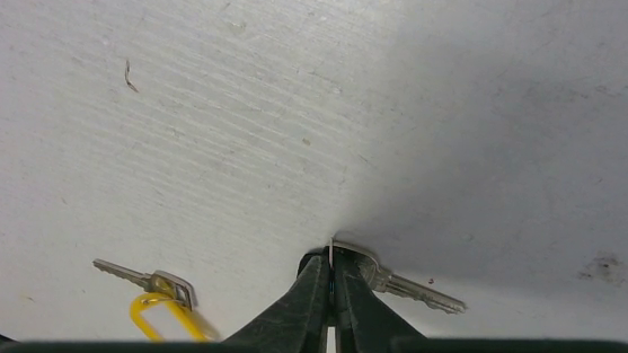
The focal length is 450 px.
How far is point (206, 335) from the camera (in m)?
0.23
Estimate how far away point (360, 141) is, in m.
0.12
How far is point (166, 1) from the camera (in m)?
0.11
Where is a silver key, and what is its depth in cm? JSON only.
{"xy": [166, 283], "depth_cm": 20.5}
